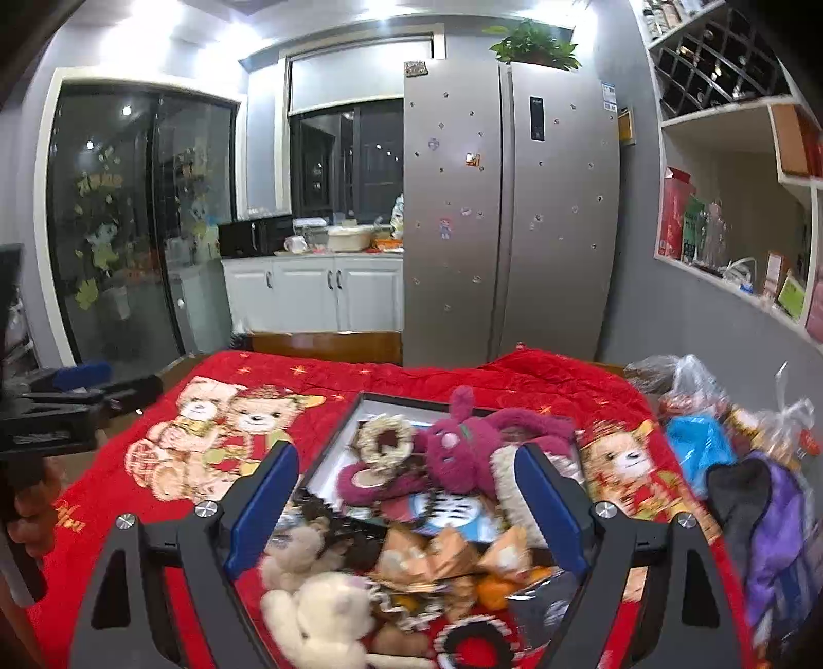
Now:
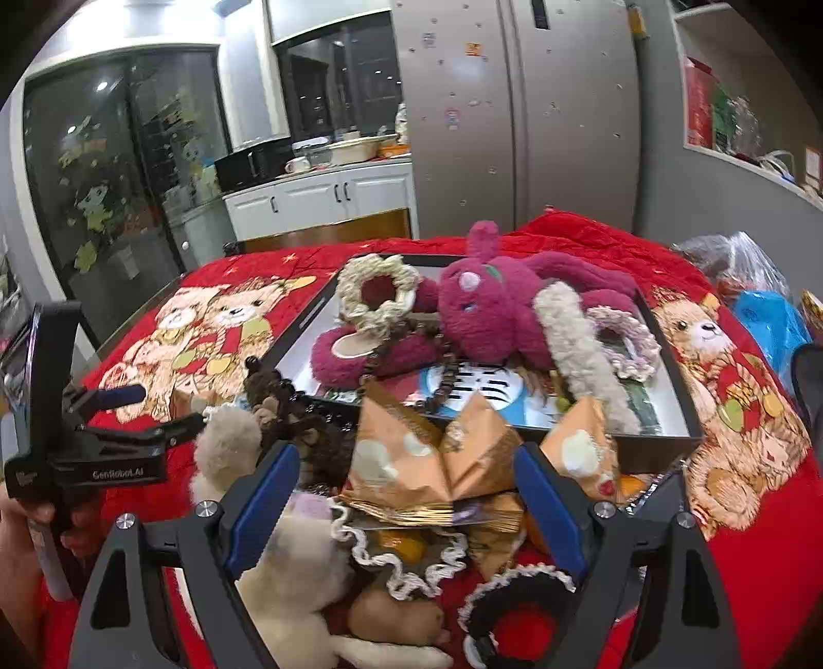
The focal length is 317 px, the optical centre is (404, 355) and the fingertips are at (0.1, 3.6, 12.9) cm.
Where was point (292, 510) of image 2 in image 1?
[348, 584]
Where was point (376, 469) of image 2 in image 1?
[395, 564]
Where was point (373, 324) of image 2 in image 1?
[383, 467]
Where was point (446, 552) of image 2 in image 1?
[428, 607]
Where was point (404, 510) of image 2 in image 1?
[409, 584]
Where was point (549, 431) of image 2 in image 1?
[491, 544]
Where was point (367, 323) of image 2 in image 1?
[379, 466]
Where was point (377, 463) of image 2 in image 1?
[396, 561]
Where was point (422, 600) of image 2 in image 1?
[417, 631]
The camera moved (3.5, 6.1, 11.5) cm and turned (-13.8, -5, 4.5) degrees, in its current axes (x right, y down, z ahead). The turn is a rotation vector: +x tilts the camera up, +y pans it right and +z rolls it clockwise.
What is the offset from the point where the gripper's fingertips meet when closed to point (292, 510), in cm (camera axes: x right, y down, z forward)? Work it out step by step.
Match in image 1: (348, 584)
Lens distortion: large, but it mostly cancels out here
Without the rotation = (348, 584) rotated by (13.8, 5, -4.5) degrees = (394, 484)
Disparity in x = 394 - 292 = 102 px
Pixels from centre = 394 - 404 = -10 px
Depth = (focal length × move right - pixels from centre × move ahead) / disparity = (317 × 3.5 - (-10) × 11.5) / 102 = (1109.5 - (-115)) / 102 = 1224.5 / 102 = 12.0 cm
Right of the camera ≈ -4.9 cm
Down from the camera ≈ 6.7 cm
From the fingertips = (right, down, depth) - fingertips = (-4.9, 6.7, 12.0) - (0.1, 3.6, 12.9) = (-5.0, 3.1, -0.9) cm
Would the fingertips close on that exact spot? no
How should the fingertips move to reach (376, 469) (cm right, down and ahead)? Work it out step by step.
Match in image 1: (395, 564)
Lens distortion: large, but it mostly cancels out here
Without the rotation = (395, 564) rotated by (13.8, 5, -4.5) degrees = (434, 467)
Disparity in x = 434 - 376 = 58 px
Pixels from centre = 434 - 404 = 30 px
Depth = (focal length × move right - pixels from centre × move ahead) / disparity = (317 × 3.5 - 30 × 11.5) / 58 = (1109.5 - 345) / 58 = 764.5 / 58 = 13.2 cm
Right of the camera ≈ -1.2 cm
Down from the camera ≈ 5.0 cm
From the fingertips = (right, down, depth) - fingertips = (-1.2, 5.0, 13.2) - (0.1, 3.6, 12.9) = (-1.3, 1.4, 0.3) cm
Would the fingertips close on that exact spot? maybe
